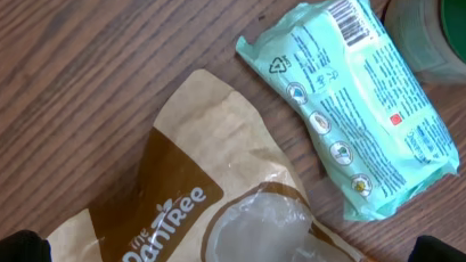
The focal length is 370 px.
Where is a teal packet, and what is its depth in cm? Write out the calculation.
Location: (353, 98)
Opposite edges: (293, 8), (409, 200)
Apparent size = √((409 − 293)² + (200 − 8)²) = 224 px
Real size ≈ 12.4 cm
Distance from the camera = focal length × real size ÷ apparent size = 370 × 12.4 ÷ 224 = 20.5 cm
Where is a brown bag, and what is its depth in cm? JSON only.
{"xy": [177, 201], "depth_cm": 18.7}
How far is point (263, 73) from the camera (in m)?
0.197
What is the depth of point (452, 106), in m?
0.227
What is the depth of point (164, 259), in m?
0.189
